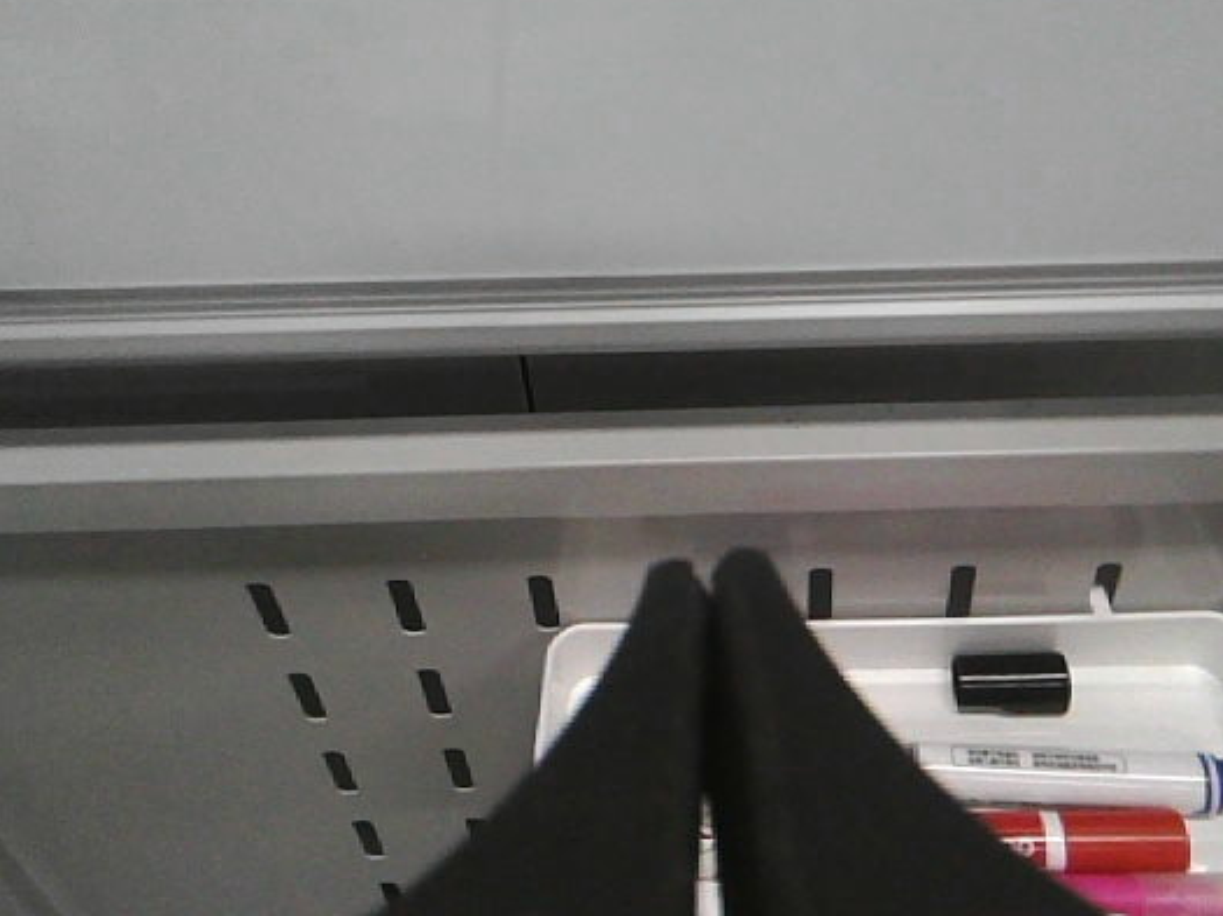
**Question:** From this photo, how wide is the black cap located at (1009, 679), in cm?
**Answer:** 1.9 centimetres

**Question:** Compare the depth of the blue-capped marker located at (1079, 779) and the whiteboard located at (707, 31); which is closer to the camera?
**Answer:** The whiteboard

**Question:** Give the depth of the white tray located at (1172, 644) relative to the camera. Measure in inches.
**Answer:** 14.1 inches

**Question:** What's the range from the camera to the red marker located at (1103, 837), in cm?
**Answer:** 31.8 centimetres

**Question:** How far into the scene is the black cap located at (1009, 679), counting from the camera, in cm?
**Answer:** 35.3 centimetres

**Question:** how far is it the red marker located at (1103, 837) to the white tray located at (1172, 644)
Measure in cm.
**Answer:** 6.8 centimetres

